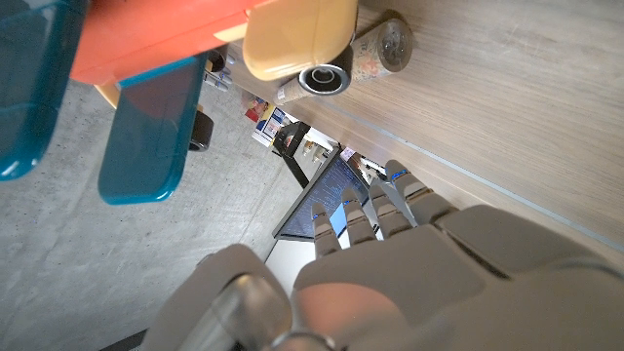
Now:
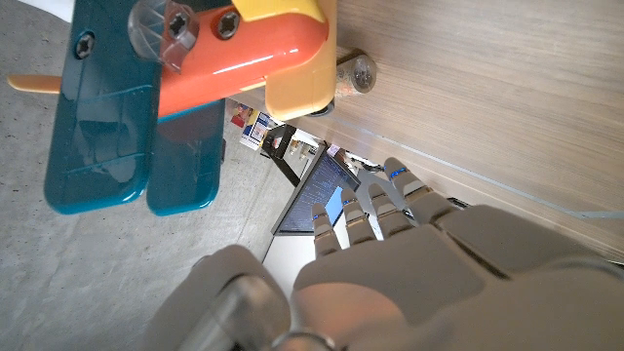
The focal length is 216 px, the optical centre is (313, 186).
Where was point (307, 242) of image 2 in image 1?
[310, 246]
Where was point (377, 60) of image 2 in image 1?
[416, 29]
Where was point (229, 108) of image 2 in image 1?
[244, 101]
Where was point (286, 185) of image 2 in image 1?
[295, 186]
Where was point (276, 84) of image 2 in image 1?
[261, 22]
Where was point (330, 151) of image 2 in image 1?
[343, 155]
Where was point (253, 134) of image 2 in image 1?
[266, 129]
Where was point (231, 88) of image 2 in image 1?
[202, 31]
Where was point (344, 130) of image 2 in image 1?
[362, 131]
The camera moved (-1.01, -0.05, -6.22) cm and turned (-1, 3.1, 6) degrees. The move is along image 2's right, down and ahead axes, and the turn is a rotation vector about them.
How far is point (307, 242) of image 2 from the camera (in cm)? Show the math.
In image 1: (310, 246)
Lens distortion: small
Corrected for the turn = (310, 246) rotated by (1, -3.1, -6) degrees = (304, 243)
Parallax in x = 304 - 307 = -3 px, too small to triangulate
Estimated depth ≈ 252.1 cm
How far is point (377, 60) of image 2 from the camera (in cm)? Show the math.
In image 1: (416, 29)
Lens distortion: small, but non-square pixels can throw off triangulation
Estimated depth ≈ 24.2 cm
